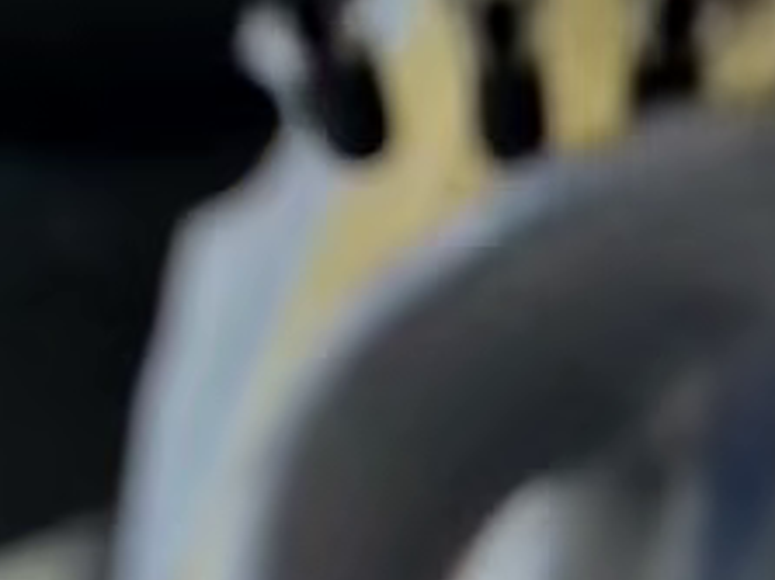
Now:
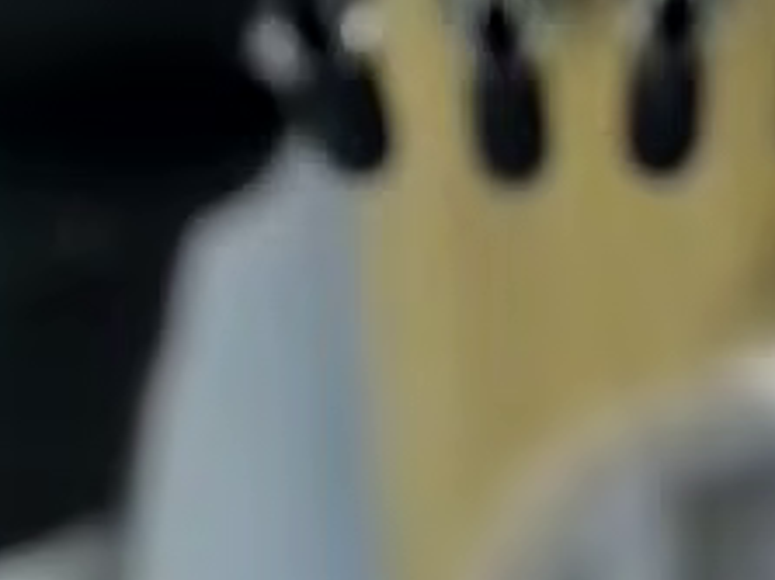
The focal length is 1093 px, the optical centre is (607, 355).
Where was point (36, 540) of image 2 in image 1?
on the gripper
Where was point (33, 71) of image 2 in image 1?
on the gripper
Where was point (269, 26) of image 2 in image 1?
on the gripper
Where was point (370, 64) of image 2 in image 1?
on the gripper
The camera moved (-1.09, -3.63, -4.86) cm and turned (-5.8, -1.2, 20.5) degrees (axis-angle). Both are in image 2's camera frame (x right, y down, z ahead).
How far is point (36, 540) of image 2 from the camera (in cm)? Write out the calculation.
In image 1: it moves with the camera, so can't triangulate
Depth by eye ≈ 8.7 cm
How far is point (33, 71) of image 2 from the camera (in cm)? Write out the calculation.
In image 1: it moves with the camera, so can't triangulate
Depth by eye ≈ 6.1 cm
